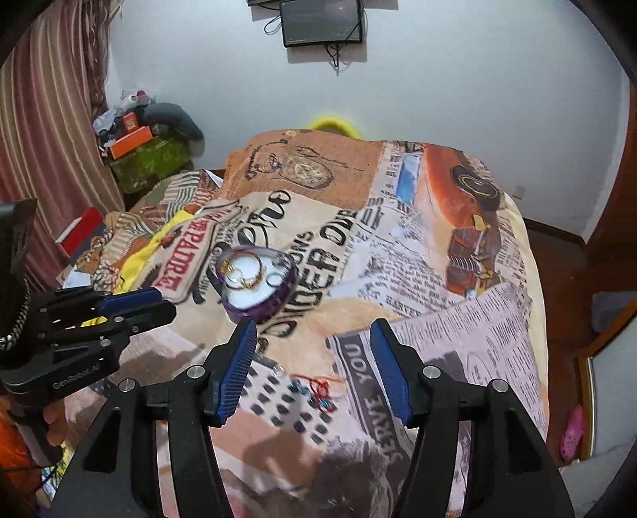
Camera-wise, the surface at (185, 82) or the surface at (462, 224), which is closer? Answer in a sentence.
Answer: The surface at (462, 224) is the nearer one.
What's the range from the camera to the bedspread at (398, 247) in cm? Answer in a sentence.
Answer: The depth is 37.4 cm.
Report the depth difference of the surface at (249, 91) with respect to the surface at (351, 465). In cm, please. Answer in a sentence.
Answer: It's 102.9 cm deeper.
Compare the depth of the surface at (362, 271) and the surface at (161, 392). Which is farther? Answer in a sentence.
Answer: The more distant is the surface at (362, 271).
